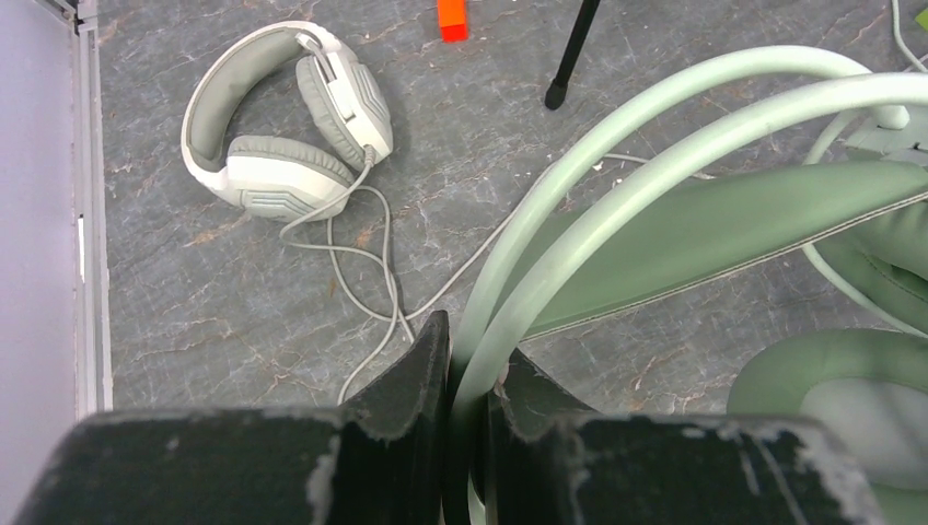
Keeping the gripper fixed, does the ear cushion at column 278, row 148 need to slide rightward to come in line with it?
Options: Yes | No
Yes
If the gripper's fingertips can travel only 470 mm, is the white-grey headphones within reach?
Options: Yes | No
Yes
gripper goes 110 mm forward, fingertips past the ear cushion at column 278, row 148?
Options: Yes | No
No
